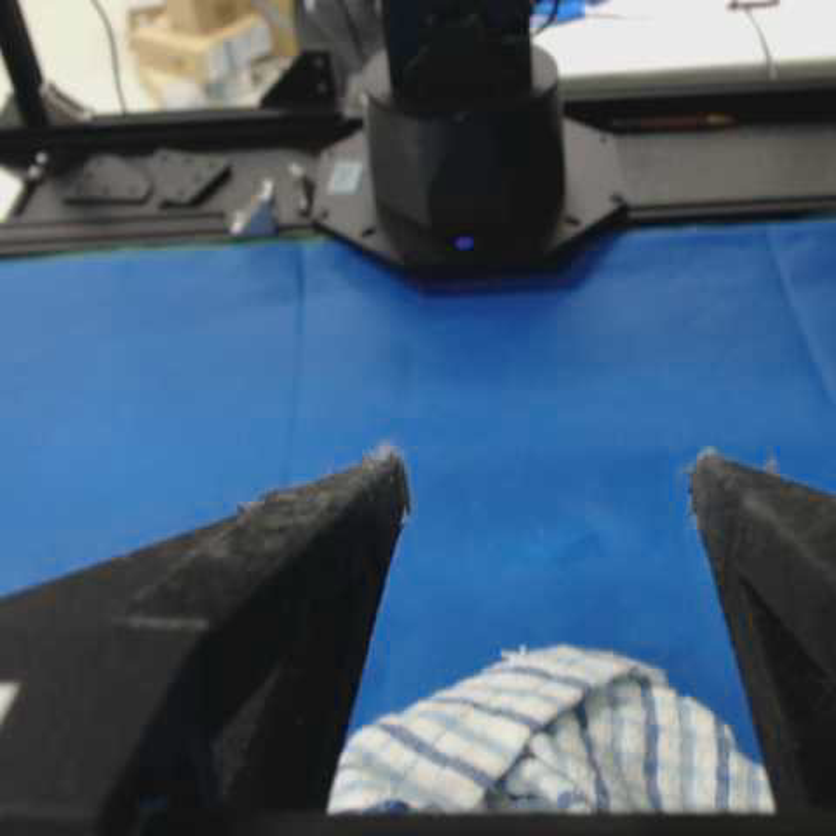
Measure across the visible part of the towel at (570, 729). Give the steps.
True size ≈ 13.4 cm
Opposite edges: (363, 729), (728, 729)
Size in the image = 728 − 363 = 365 px
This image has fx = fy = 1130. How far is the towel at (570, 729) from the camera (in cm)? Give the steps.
Depth = focal length × true size ÷ size in the image = 1130 × 13.4 ÷ 365 = 41.5 cm
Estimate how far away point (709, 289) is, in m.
0.680
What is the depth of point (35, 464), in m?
0.569
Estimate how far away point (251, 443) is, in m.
0.581
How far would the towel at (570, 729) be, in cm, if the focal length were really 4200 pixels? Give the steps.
Depth = focal length × true size ÷ size in the image = 4200 × 13.4 ÷ 365 = 154.2 cm
